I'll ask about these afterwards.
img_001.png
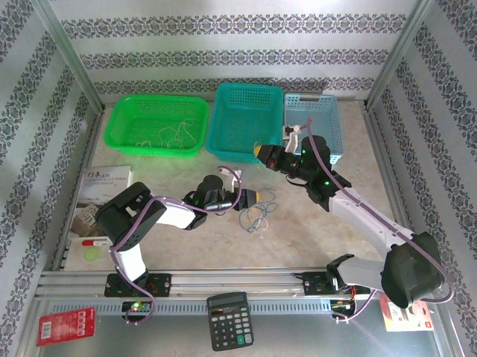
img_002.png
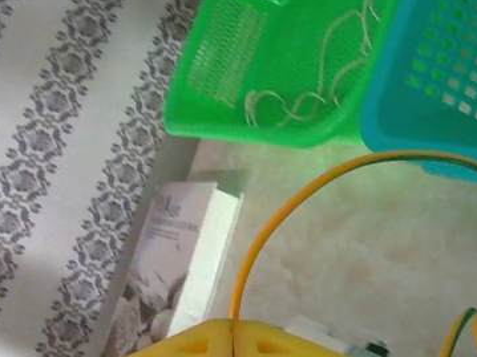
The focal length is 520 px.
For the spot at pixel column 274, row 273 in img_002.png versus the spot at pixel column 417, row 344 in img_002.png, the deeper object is the spot at pixel column 274, row 273 in img_002.png.
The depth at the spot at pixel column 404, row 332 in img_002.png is thirty-seven centimetres.
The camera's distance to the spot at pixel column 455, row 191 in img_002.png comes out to thirty-seven centimetres.
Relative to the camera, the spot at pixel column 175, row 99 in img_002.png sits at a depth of sixty-four centimetres.
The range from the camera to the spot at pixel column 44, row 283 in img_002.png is seventy-three centimetres.
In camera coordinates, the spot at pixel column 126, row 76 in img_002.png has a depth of seventy-eight centimetres.
